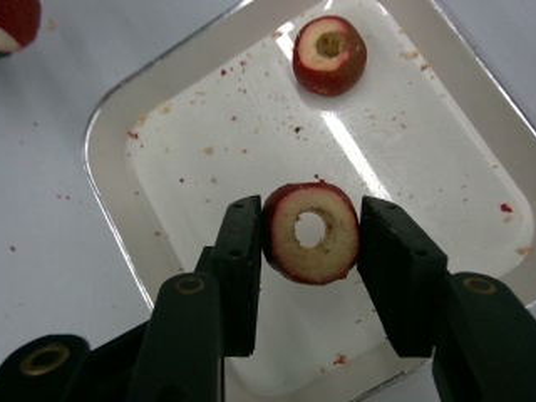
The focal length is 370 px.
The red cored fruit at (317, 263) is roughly 2.2cm across.
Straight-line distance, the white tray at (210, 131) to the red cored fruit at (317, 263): 9.6cm.
